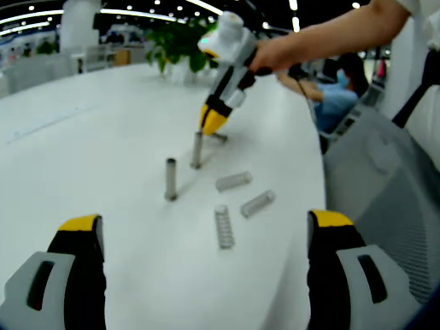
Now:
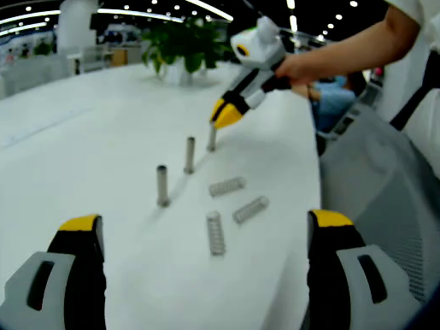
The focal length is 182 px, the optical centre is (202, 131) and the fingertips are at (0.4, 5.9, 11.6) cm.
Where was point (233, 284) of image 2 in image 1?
[241, 277]
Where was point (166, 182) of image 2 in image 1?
[175, 175]
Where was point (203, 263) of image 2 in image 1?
[211, 257]
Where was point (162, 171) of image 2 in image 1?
[172, 164]
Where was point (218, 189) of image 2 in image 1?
[225, 183]
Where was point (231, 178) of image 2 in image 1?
[237, 173]
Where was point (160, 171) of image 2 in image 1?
[169, 164]
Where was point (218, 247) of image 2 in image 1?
[226, 240]
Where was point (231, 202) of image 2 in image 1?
[238, 196]
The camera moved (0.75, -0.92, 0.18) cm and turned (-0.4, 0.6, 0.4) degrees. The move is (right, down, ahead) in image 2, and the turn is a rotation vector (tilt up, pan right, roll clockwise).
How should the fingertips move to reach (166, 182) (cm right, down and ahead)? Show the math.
Match in image 1: (175, 175)
Lens distortion: small
With the camera's turn undone = (175, 175) rotated by (0.4, -0.6, -0.4) degrees = (173, 174)
Disparity in y = 174 - 182 = -8 px, too small to triangulate
Estimated depth ≈ 19.4 cm
Right of the camera ≈ -4.0 cm
Down from the camera ≈ 5.6 cm
From the fingertips = (right, down, depth) - fingertips = (-4.0, 5.6, 19.4) - (0.4, 5.9, 11.6) = (-4.4, -0.3, 7.8) cm
Would the fingertips close on that exact spot? no
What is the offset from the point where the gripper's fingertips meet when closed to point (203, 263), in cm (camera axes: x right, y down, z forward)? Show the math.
Match in image 1: (211, 257)
Lens distortion: too large to triangulate
Estimated depth ≈ 14.6 cm
Right of the camera ≈ 0.2 cm
Down from the camera ≈ 13.1 cm
From the fingertips = (right, down, depth) - fingertips = (0.2, 13.1, 14.6) - (0.4, 5.9, 11.6) = (-0.2, 7.2, 3.0) cm
Would the fingertips close on that exact spot? no
